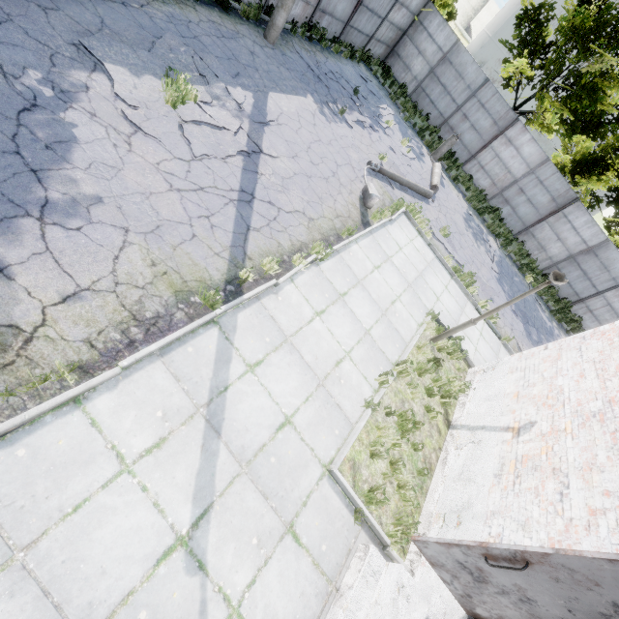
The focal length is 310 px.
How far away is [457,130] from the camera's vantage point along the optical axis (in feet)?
65.1

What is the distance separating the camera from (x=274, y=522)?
4129mm

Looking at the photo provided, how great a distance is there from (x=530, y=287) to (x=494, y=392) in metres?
12.9

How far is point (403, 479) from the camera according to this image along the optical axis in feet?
18.0

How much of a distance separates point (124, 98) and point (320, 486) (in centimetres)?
770

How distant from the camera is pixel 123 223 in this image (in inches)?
187

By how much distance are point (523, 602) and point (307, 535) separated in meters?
2.51

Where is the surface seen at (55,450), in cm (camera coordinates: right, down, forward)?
(-263, 146, 320)

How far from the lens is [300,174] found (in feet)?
27.5

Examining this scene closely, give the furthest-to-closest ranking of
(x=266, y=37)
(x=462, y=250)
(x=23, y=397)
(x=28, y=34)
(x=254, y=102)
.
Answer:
1. (x=462, y=250)
2. (x=266, y=37)
3. (x=254, y=102)
4. (x=28, y=34)
5. (x=23, y=397)

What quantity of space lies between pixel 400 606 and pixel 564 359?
19.2ft

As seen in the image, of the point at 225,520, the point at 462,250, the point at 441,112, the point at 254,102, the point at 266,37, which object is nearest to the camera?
the point at 225,520

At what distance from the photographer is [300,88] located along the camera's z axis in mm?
10906

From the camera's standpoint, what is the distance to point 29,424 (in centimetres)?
318

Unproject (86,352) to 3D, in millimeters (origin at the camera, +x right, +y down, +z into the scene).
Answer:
(-2693, 520, 3738)

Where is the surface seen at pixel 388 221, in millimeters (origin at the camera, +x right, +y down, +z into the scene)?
(2634, -2958, 10344)

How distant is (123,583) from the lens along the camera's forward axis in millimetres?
3066

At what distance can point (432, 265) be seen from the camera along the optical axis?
10875mm

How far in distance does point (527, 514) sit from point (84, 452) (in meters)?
5.81

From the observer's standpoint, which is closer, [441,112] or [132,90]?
[132,90]

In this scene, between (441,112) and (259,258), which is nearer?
(259,258)

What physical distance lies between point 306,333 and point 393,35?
2194 cm

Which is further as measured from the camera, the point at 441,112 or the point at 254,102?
the point at 441,112
